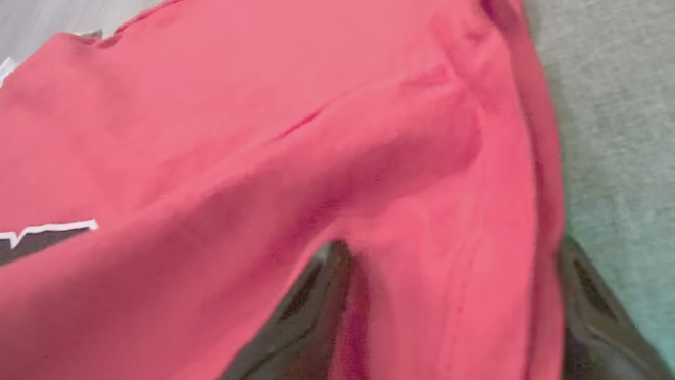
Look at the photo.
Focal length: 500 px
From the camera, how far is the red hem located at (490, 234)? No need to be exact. 4 in.
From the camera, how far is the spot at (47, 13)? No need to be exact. 63 in.
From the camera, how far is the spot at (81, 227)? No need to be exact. 7 in.
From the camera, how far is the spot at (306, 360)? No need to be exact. 3 in.
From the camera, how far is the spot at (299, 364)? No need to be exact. 3 in.
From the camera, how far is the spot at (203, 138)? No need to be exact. 7 in.
